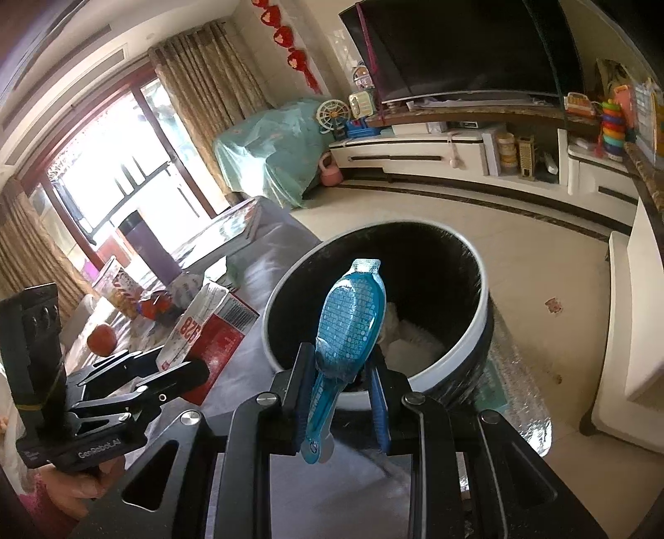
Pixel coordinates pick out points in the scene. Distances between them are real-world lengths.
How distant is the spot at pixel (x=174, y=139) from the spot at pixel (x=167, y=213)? 129.3 centimeters
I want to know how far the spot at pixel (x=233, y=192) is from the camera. 203.4 centimeters
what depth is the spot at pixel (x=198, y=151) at 175.1 centimeters
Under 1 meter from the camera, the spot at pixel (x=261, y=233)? Yes
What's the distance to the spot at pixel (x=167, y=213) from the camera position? 268.6 centimeters
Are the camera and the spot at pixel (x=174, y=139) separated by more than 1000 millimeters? Yes
